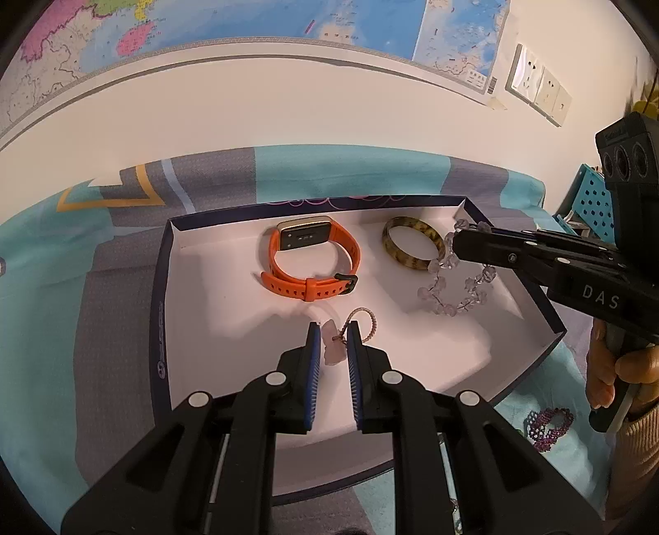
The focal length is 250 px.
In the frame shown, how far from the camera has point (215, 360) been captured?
0.431 ft

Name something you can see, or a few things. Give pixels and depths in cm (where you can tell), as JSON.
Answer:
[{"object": "pale pink charm", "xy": [332, 348], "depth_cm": 14.8}, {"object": "blue perforated basket", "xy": [593, 202]}, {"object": "clear crystal bead bracelet", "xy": [453, 296]}, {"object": "purple beaded bracelet", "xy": [548, 422]}, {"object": "tortoiseshell bangle", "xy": [412, 245]}, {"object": "orange smartwatch", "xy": [313, 264], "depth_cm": 19.2}]

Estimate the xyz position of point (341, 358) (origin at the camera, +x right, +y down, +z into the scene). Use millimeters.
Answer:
(6, 56, 145)

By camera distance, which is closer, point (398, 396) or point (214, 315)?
point (398, 396)

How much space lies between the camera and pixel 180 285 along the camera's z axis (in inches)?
6.22

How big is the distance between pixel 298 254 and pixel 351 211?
61 mm

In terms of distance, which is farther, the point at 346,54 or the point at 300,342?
the point at 346,54

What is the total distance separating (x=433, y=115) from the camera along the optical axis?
0.260m

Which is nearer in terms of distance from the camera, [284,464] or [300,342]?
[284,464]

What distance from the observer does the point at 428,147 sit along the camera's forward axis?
293 mm

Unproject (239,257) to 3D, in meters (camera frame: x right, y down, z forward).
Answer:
(-0.070, -0.006, 0.184)

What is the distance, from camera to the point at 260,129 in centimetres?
21.7

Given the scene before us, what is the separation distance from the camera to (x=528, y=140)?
33.0 centimetres

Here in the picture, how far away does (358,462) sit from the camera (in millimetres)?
106

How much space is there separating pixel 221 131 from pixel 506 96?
39.8cm

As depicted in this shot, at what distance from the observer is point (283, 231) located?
0.586ft

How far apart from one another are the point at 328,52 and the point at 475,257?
219 mm

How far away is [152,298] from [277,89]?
20.5 cm
